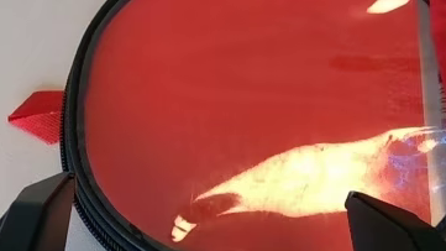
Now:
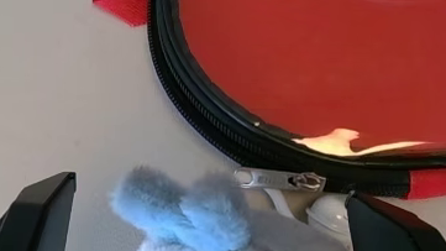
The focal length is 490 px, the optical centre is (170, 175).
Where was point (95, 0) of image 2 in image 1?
[11, 120]
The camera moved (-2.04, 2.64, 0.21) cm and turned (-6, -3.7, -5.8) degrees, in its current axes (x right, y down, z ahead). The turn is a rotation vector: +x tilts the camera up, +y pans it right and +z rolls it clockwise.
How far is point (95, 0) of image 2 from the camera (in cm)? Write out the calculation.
In image 1: (11, 120)
Lens distortion: small
Without the rotation = (11, 120) rotated by (6, 3.7, 5.8) degrees = (52, 54)
Shift in y = 54 - 0 = 54 px
Pixels from centre = 54 - 175 = -121 px
Depth = (focal length * move down - pixels from centre * move ahead) / shift = (490 * 2.64 - (-121) * 0.21) / 54 = (1293.6 - (-25.41)) / 54 = 1319.01 / 54 = 24.4 cm
